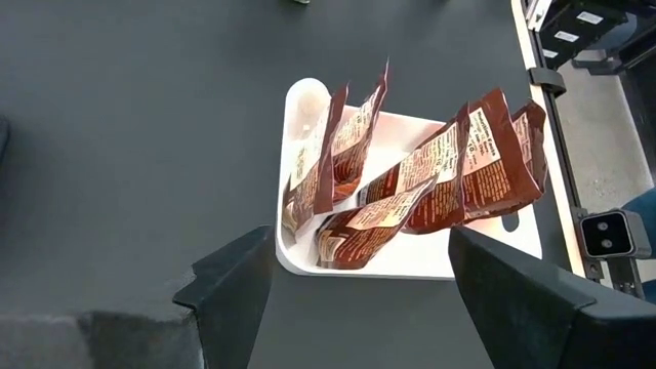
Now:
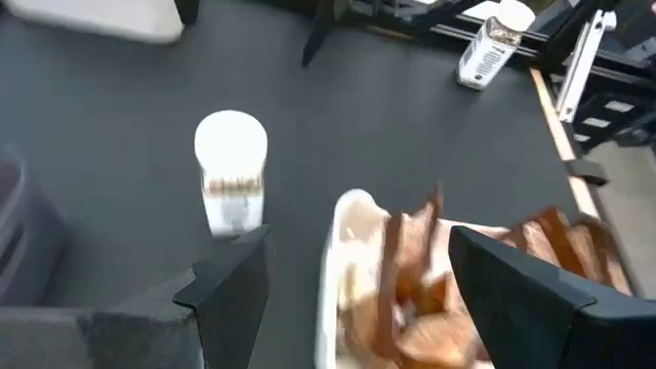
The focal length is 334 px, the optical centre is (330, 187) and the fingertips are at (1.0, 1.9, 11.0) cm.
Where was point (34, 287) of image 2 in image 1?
out of view
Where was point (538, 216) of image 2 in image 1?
[481, 98]
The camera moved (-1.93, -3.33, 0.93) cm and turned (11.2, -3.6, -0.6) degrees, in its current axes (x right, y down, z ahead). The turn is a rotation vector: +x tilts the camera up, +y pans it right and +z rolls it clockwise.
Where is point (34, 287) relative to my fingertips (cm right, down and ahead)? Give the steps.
In image 1: out of view, so can't triangulate
Estimated depth: about 22.2 cm
Right of the camera: about -20.0 cm
Down from the camera: about 6.7 cm
From the fingertips = (right, down, depth) - fingertips = (-20.0, 6.7, 22.2) - (1.0, 1.9, 11.0) = (-21.0, 4.8, 11.2) cm
Between the fingers? no
